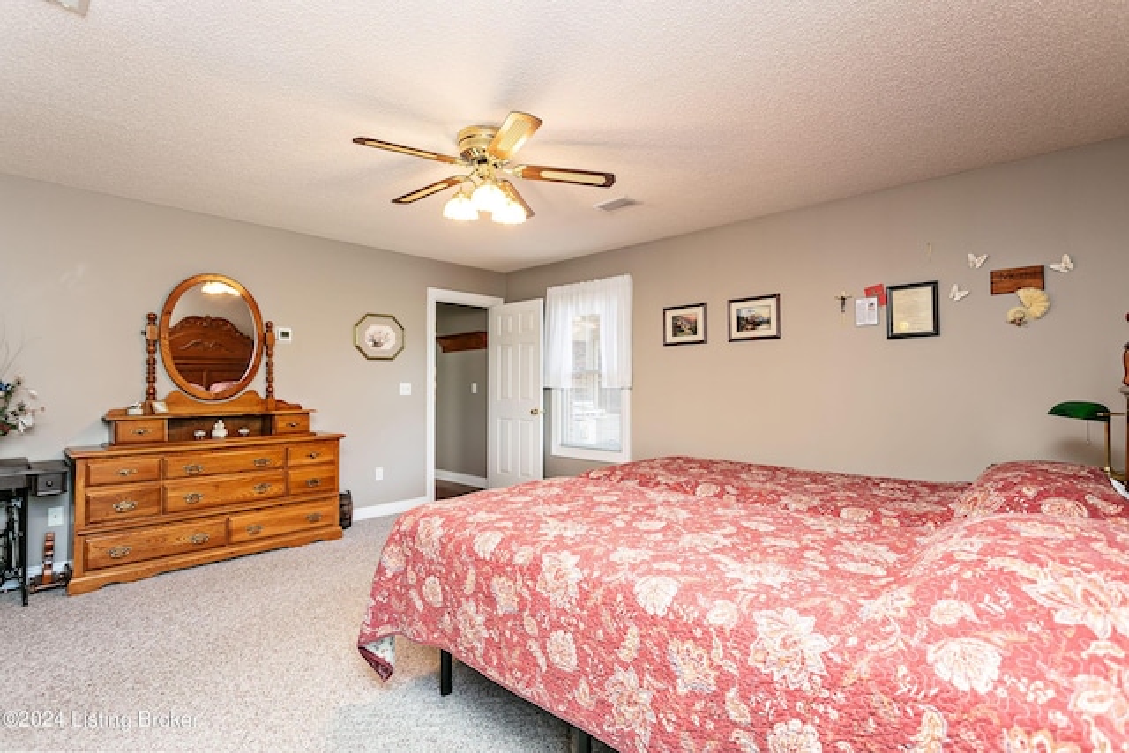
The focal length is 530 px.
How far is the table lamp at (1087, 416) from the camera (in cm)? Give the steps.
Edge pixels: (1048, 409), (1113, 473)
Real size ≈ 38.6 cm
Apparent size = √((1113 − 1048)² + (473 − 409)²) = 91 px
Depth = focal length × real size ÷ apparent size = 530 × 38.6 ÷ 91 = 224.8 cm
